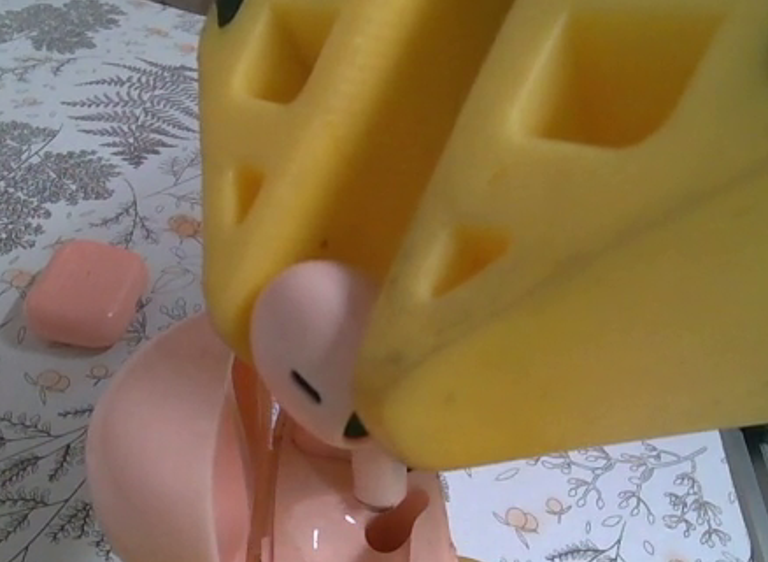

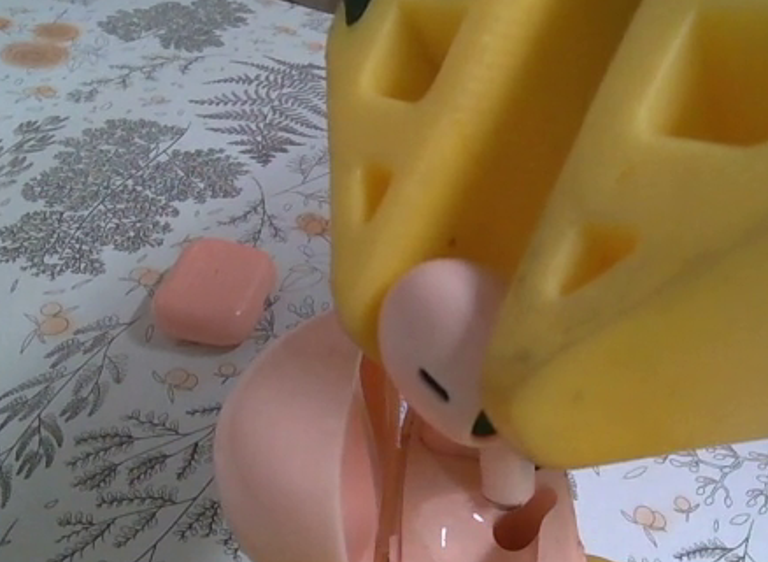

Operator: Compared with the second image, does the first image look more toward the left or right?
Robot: right
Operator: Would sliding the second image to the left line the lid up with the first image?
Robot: yes
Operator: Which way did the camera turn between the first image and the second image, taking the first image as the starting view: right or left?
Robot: left
